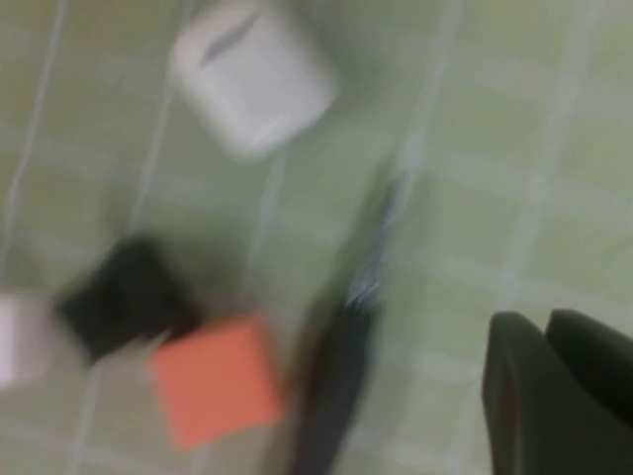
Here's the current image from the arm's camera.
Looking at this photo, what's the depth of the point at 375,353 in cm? 28.3
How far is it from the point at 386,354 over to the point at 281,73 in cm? 13.8
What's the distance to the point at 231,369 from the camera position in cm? 26.1
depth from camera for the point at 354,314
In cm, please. 27.7
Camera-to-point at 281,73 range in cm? 25.5
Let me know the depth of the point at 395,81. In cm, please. 28.0
